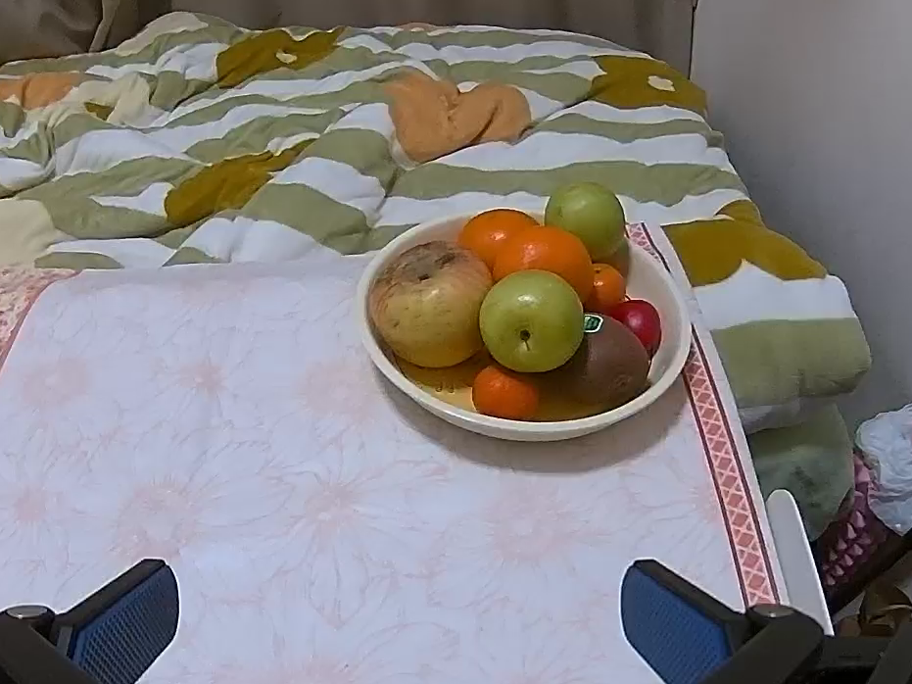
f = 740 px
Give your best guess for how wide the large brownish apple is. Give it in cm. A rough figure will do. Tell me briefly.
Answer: About 6 centimeters.
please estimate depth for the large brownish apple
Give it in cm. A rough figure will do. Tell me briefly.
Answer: Close to 39 centimeters.
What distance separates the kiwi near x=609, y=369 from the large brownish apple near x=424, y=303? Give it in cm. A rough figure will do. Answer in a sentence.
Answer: It comes to 11 centimeters.
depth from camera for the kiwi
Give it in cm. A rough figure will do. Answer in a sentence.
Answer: It's roughly 39 centimeters from the lens.
